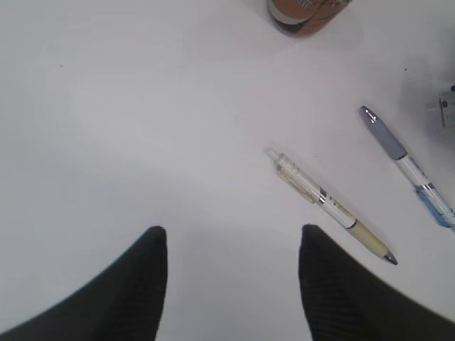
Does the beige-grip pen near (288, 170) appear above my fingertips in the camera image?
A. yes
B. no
A

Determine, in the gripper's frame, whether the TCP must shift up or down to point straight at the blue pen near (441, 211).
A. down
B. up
A

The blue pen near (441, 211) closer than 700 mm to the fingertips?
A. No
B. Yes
B

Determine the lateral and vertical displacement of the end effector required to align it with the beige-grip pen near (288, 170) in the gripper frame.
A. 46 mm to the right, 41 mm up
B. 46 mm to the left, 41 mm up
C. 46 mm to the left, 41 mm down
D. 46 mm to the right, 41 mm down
D

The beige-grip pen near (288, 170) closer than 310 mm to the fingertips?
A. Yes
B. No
A

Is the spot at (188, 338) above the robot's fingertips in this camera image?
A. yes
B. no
B

